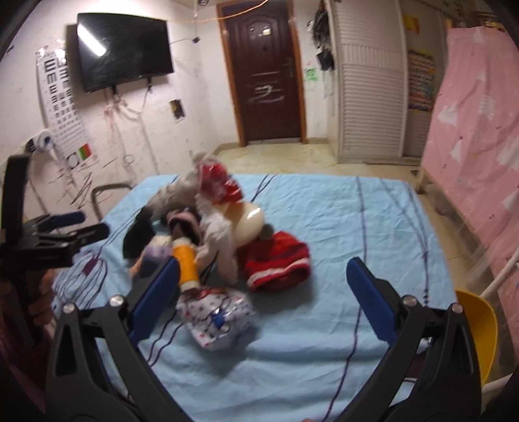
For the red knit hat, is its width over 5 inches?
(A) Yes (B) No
(B)
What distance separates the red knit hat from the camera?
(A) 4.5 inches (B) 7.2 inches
(B)
